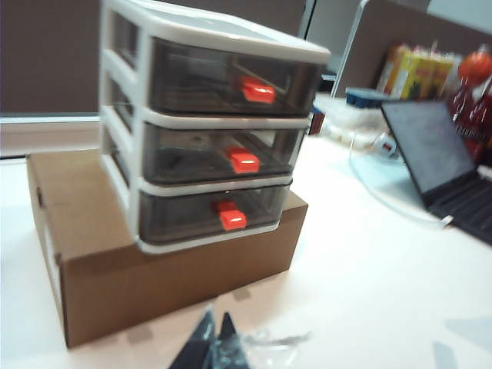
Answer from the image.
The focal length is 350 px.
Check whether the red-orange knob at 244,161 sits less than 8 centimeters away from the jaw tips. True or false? False.
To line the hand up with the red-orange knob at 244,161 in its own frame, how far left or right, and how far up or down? 0.2 centimeters to the right, 2.5 centimeters down.
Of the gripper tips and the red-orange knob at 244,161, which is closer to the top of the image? The red-orange knob at 244,161.
